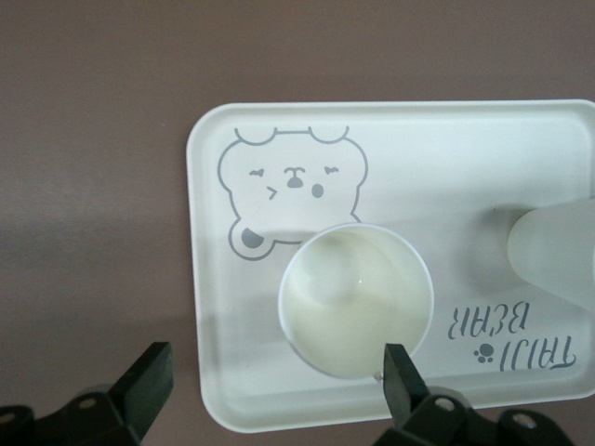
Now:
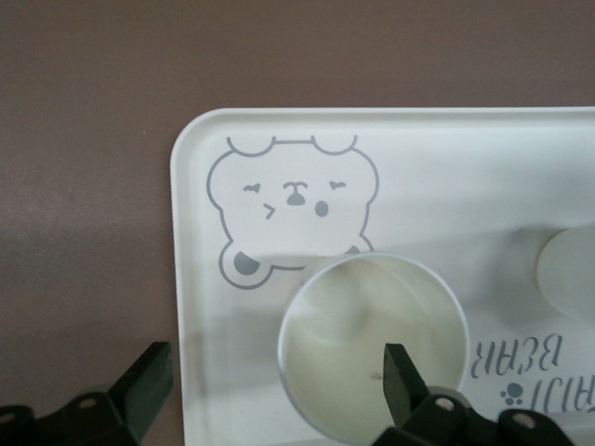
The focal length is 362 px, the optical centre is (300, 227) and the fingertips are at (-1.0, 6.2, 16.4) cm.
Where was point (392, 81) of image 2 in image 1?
[381, 77]
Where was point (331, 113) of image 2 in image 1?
[326, 107]
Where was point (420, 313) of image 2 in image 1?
[400, 283]
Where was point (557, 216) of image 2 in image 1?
[526, 197]
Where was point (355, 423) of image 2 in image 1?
[345, 366]
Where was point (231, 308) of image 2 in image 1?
[240, 276]
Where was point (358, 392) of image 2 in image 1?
[346, 344]
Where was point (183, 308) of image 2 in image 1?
[198, 276]
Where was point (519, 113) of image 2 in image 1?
[494, 106]
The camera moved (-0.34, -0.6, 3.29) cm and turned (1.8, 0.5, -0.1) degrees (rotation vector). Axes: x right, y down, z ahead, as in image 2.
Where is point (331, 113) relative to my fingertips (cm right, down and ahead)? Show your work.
Match in image 1: (326, 107)
Lens distortion: small
With the camera's turn undone = (326, 107) rotated by (-1.8, -0.5, 0.1) degrees = (323, 120)
Disparity in x = 323 - 331 = -8 px, too small to triangulate
Estimated depth ≈ 21.3 cm
Right of the camera = (x - centre x) * depth / focal length = (331 - 300) * 21.3 / 362 = 1.8 cm
Down from the camera = (y - centre y) * depth / focal length = (113 - 227) * 21.3 / 362 = -6.7 cm
Offset = (right, down, depth) - fingertips = (1.8, -6.7, 21.3) - (-1.0, 6.2, 16.4) = (2.8, -12.9, 4.9) cm
Is that point where the fingertips would close? no
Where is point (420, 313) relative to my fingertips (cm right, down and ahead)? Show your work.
Match in image 1: (400, 283)
Lens distortion: small
With the camera's turn undone = (400, 283) rotated by (-1.8, -0.5, 0.1) degrees = (397, 295)
Disparity in x = 397 - 420 = -23 px
Pixels from centre = 397 - 300 = 97 px
Depth = (focal length * move right - pixels from centre * move ahead) / disparity = (362 * (-0.34) - 97 * 3.29) / (-23) = (-123.08 - 319.13) / (-23) = -442.21 / (-23) = 19.2 cm
Right of the camera = (x - centre x) * depth / focal length = (420 - 300) * 19.2 / 362 = 6.4 cm
Down from the camera = (y - centre y) * depth / focal length = (313 - 227) * 19.2 / 362 = 4.6 cm
Offset = (right, down, depth) - fingertips = (6.4, 4.6, 19.2) - (-1.0, 6.2, 16.4) = (7.4, -1.6, 2.8) cm
Is that point where the fingertips would close? no
